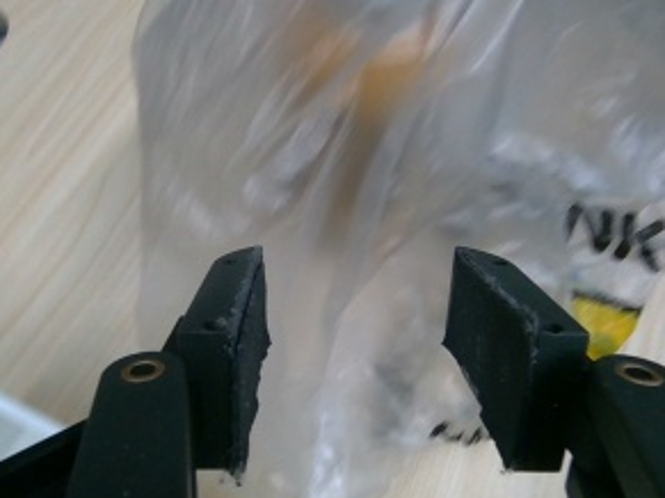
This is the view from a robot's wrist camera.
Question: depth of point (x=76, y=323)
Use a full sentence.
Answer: From the lens, point (x=76, y=323) is about 24.6 cm away.

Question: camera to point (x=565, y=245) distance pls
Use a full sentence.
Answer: In this image, the depth of point (x=565, y=245) is roughly 23.7 cm.

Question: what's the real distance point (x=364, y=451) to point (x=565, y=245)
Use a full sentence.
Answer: The distance from point (x=364, y=451) to point (x=565, y=245) is 13.5 cm.

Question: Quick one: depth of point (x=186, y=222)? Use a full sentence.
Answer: In camera coordinates, point (x=186, y=222) has a depth of 26.9 cm.

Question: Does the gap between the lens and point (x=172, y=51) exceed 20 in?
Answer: Nope.

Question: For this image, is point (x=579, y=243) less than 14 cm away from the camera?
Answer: Nope.

